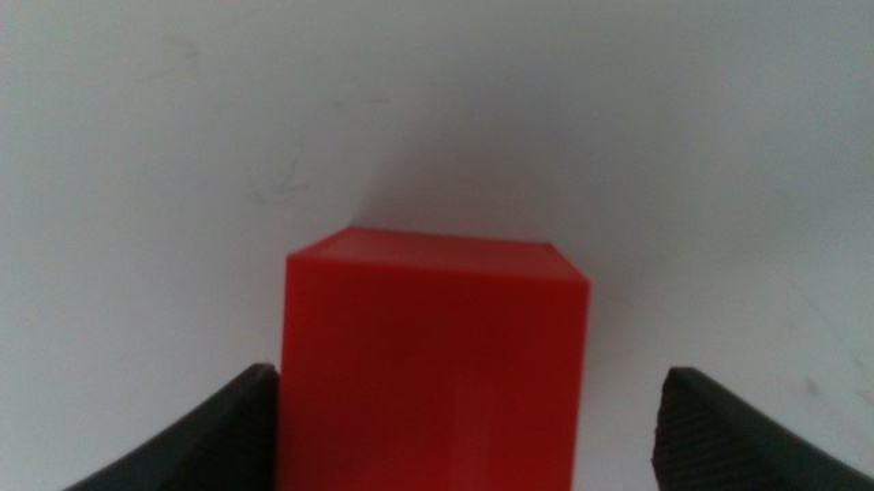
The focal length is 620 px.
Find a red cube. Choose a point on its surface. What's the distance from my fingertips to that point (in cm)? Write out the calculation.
Where the fingertips would meet: pixel (466, 415), depth ≈ 11.9 cm
Red cube: pixel (434, 321), depth ≈ 9.9 cm
Forward = object depth - fingertip depth = 9.9 - 11.9 = -2.0 cm
Right of the fingertips ≈ -0.6 cm
Down from the fingertips ≈ -2.0 cm
Distance = √(forward² + right² + down²) = √((-2.0)² + (-0.6)² + (-2.0)²) = 2.9 cm
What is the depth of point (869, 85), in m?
0.140
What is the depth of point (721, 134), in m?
0.143
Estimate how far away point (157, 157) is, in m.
0.149
